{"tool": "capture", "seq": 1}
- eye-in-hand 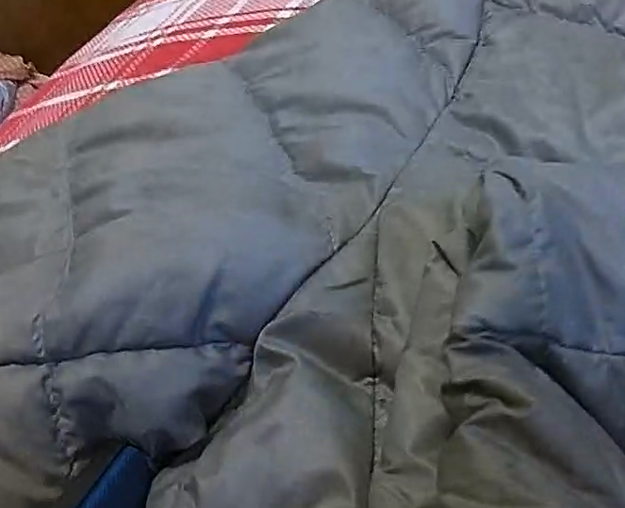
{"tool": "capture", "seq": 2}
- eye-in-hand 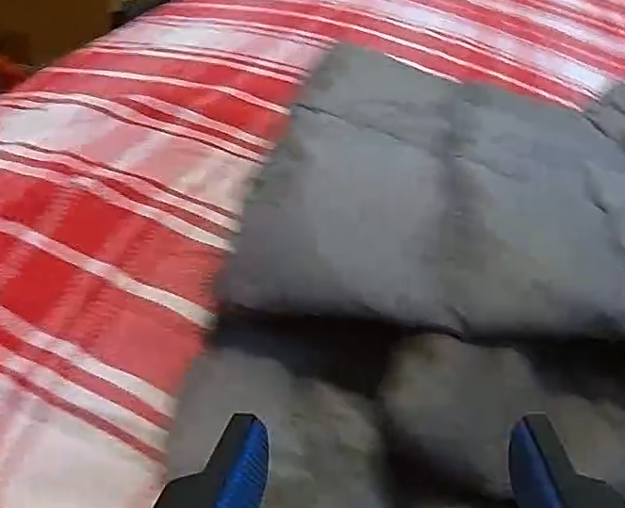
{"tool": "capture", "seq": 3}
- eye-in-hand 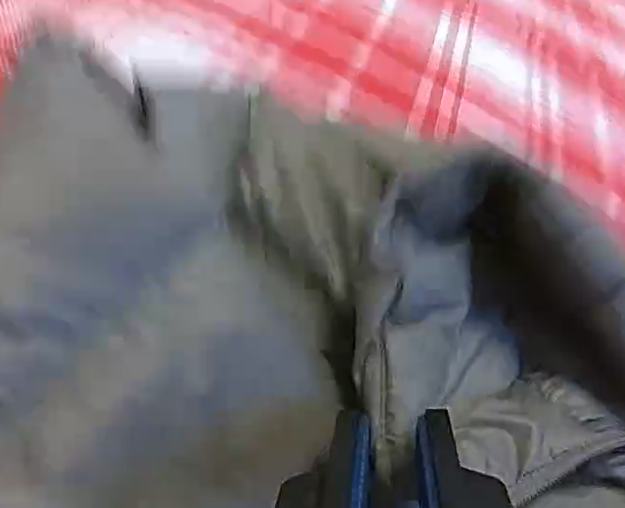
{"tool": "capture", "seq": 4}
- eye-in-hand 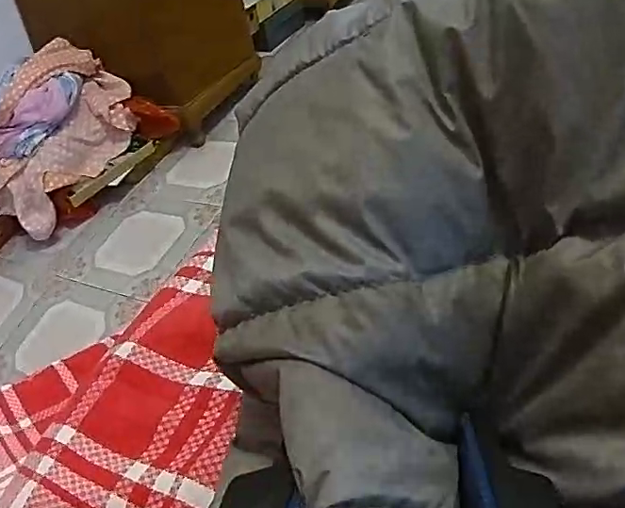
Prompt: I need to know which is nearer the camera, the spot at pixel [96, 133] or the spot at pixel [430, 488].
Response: the spot at pixel [430, 488]

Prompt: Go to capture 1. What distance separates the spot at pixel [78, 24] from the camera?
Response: 137 centimeters

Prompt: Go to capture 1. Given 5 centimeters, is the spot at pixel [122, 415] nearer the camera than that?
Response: no

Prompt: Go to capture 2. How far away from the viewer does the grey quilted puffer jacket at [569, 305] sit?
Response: 17 centimeters

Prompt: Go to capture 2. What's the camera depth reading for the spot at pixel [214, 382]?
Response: 18 centimeters

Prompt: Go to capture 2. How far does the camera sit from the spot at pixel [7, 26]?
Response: 140 centimeters

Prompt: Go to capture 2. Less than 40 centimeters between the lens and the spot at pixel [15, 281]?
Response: yes

